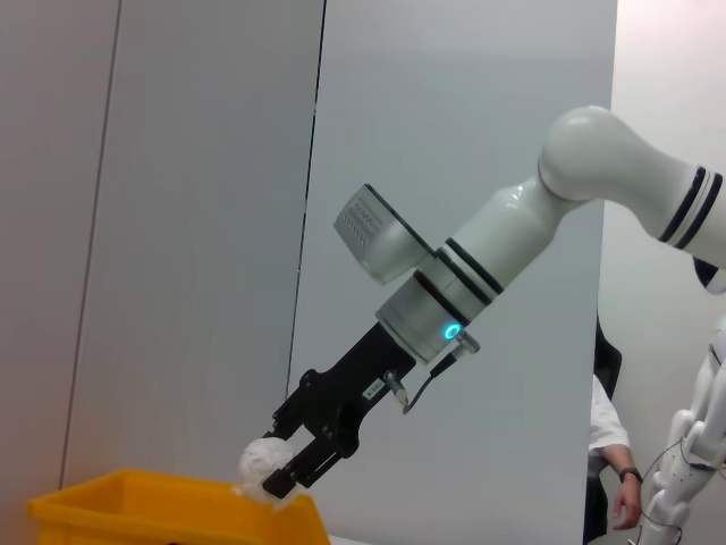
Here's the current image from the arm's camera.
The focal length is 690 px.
Measure the straight-line distance from the surface at x=642, y=119 to the surface at x=208, y=150. 2344 mm
So how far away from us is the surface at x=570, y=457 in this picture? 851 mm
Quick one: the surface at x=458, y=400 nearer the lens than the surface at x=208, y=150? No
How far does the camera sit from the surface at x=201, y=210? 747 mm
What's the range from the camera to the surface at x=642, y=119? 2674 mm
